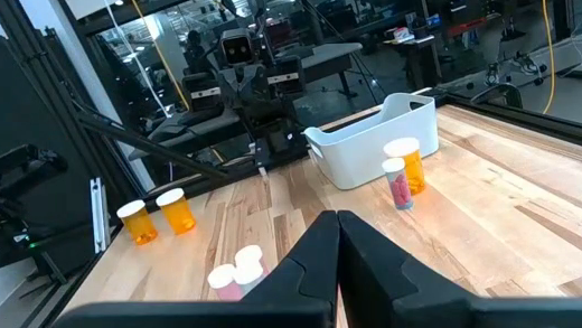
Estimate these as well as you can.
Which is closer: point (244, 214), point (122, 80)? Reply in plain English. -> The nearer to the camera, of point (244, 214) and point (122, 80), is point (244, 214).
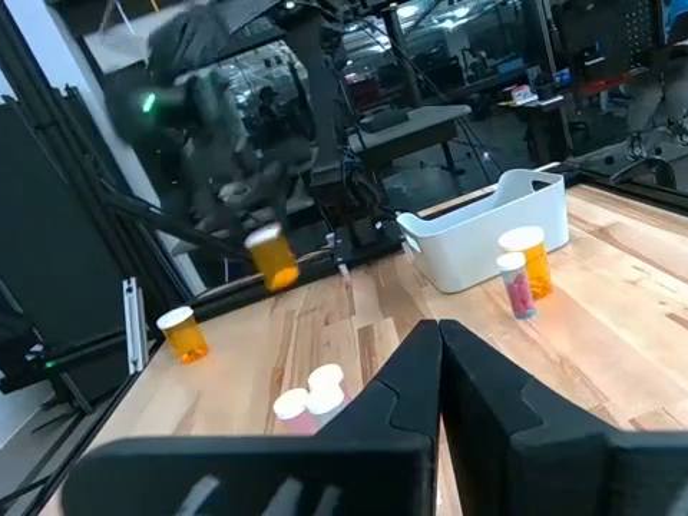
Which is closer: point (559, 76), point (677, 46)? Reply in plain English. -> The nearer to the camera, of point (559, 76) and point (677, 46), is point (677, 46).
